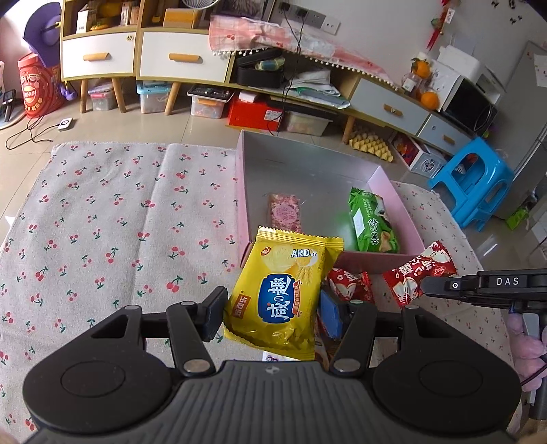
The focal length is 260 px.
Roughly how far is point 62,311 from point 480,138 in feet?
5.498

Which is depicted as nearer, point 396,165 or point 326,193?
point 326,193

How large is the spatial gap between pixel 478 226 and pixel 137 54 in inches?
76.85

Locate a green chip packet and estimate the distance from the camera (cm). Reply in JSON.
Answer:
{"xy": [371, 222], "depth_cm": 30.1}

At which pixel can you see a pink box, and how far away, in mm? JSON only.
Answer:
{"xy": [389, 186], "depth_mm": 384}

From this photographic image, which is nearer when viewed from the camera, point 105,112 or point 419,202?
point 419,202

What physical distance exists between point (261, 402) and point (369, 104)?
123.8 cm

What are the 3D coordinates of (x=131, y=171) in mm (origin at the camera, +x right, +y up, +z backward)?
(-186, 80, -296)

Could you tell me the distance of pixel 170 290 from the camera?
220mm

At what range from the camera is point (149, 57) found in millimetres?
729

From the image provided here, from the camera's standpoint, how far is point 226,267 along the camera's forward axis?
0.820ft

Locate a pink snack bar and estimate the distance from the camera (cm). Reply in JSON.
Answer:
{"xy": [285, 211], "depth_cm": 27.9}

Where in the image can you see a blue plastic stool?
(473, 181)

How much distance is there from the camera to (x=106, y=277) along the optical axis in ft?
0.672

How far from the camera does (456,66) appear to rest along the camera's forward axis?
2.767 feet

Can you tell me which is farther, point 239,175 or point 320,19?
point 320,19

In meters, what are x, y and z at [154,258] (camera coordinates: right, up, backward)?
(-0.116, -0.026, -0.233)

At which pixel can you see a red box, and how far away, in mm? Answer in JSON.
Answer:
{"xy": [256, 112], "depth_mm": 1008}

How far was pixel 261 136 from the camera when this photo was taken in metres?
0.346

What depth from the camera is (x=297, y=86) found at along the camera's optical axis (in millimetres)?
934

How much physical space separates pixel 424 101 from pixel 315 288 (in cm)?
134.8

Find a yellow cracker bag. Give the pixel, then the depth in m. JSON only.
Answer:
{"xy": [282, 293], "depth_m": 0.128}

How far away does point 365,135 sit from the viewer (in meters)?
1.291
